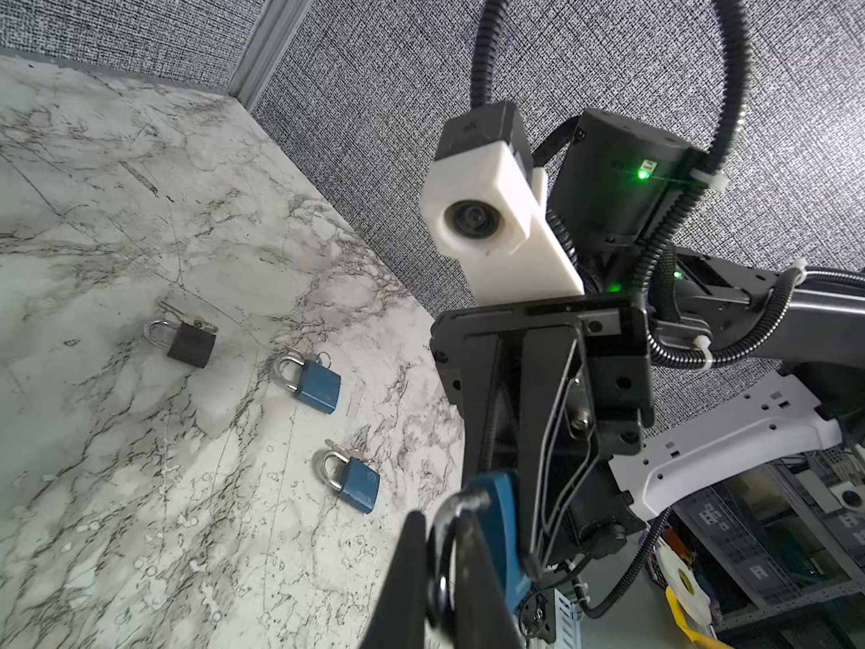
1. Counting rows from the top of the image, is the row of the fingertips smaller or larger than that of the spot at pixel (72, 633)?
Smaller.
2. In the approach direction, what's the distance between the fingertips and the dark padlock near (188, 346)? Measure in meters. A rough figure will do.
Around 0.21 m.
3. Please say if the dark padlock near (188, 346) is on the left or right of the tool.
Left.
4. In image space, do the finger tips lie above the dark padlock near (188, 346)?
No.
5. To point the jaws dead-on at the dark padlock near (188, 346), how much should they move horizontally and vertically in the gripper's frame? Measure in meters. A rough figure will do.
Left 0.20 m, then down 0.08 m.
